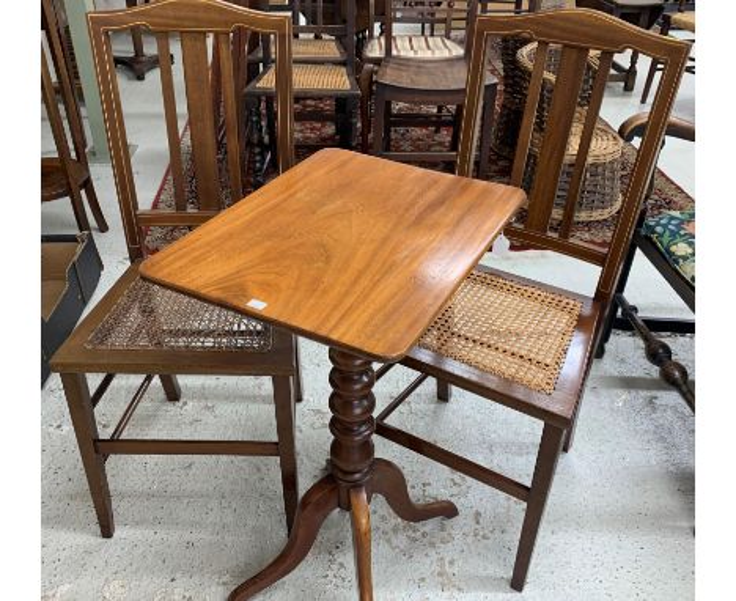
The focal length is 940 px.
Between the rectangular table top seen at (342,249) and the table leg foot seen at (400,494), which is further from where the shot was taken?
That would be the table leg foot.
Between the spot at pixel (246,401) and the chair backrest seen at (563,117), which is further from where the shot was taken?
That would be the spot at pixel (246,401).
Between the spot at pixel (198,117) and the spot at pixel (450,243), which is further from where the shot was taken?
That would be the spot at pixel (198,117).
